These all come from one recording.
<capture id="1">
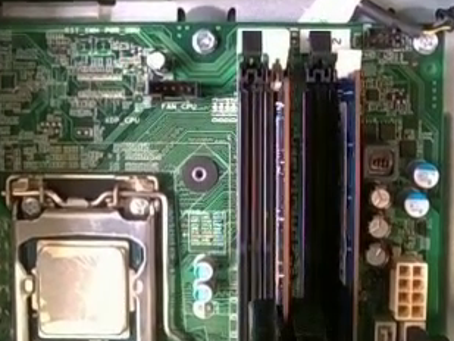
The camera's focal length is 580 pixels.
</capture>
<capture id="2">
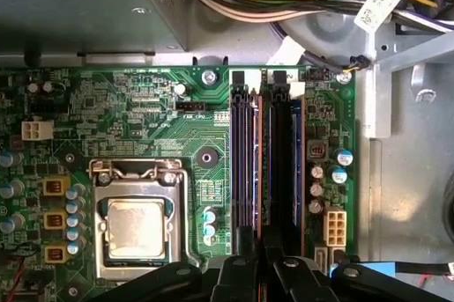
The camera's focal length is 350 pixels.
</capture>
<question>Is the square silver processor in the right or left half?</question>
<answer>Left.</answer>
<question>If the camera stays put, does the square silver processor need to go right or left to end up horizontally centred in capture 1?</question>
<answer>Right.</answer>
